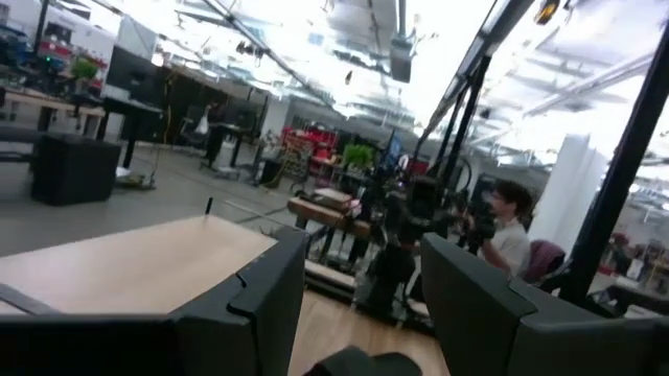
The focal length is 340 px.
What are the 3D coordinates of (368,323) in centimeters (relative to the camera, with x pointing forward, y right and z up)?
(72.7, 6.8, -28.5)

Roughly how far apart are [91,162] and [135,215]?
61.3 centimetres

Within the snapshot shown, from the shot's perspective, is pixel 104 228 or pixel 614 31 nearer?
pixel 104 228

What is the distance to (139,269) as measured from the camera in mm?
361

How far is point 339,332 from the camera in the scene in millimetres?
651

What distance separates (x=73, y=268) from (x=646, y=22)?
4312mm

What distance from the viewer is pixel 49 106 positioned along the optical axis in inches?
112.87

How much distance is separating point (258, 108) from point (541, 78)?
13.308ft

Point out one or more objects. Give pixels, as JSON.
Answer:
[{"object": "person", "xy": [506, 235]}]

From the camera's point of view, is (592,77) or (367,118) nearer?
(592,77)

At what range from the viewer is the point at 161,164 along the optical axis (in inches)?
205.39

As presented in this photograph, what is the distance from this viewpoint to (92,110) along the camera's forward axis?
3313mm

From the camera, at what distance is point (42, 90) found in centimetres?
298.1

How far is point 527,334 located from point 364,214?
1.925 m

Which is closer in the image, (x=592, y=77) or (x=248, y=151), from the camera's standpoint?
(x=592, y=77)

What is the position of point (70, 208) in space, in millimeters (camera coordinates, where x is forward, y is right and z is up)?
(2855, -2268, -149)

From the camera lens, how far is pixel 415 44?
14.512 feet

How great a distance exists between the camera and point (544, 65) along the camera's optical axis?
13.432ft
